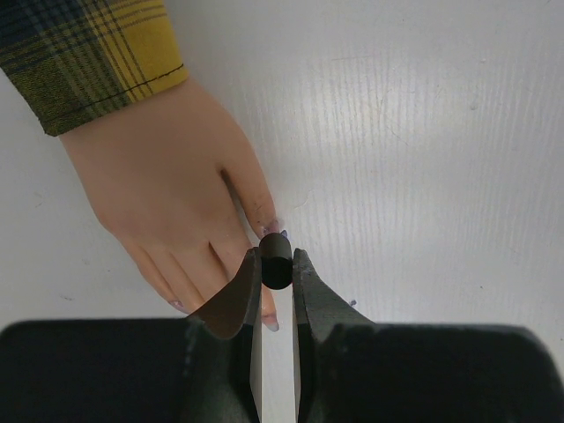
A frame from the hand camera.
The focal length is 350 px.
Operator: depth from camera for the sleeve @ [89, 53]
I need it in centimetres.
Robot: About 12.9cm.
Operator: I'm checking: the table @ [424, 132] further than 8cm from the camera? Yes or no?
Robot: Yes.
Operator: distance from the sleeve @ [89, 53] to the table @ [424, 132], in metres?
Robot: About 0.163m.
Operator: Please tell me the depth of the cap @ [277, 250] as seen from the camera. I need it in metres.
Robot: About 0.149m.
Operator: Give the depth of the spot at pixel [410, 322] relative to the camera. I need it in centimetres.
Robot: About 23.9cm.
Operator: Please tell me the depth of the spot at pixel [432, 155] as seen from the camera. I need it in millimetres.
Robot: About 195mm.
